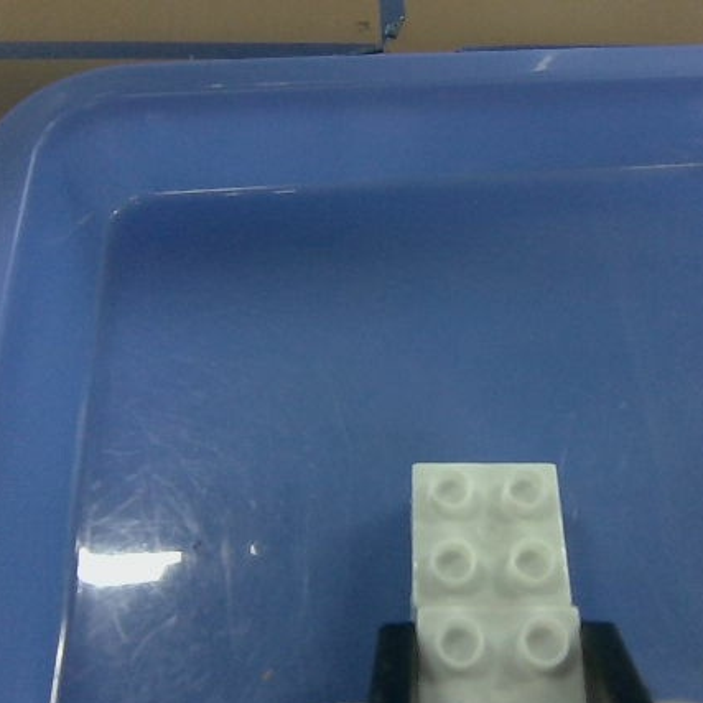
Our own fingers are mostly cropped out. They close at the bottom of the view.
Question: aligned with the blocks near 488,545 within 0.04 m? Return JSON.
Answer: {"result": true}

